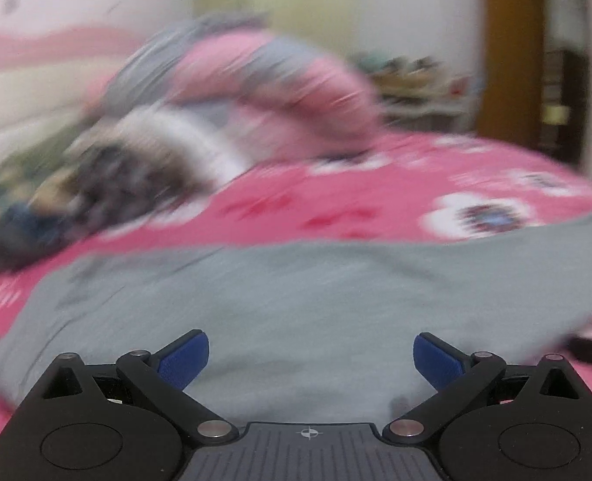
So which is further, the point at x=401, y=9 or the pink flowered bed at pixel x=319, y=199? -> the point at x=401, y=9
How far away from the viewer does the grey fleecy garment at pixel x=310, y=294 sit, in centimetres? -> 29.1 centimetres
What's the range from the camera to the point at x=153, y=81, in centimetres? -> 70.5 centimetres
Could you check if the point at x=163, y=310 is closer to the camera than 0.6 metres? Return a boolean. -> true
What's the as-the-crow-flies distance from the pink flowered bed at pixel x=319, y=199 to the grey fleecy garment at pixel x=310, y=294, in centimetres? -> 29.0 centimetres
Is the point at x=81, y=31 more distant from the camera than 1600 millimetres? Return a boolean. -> false
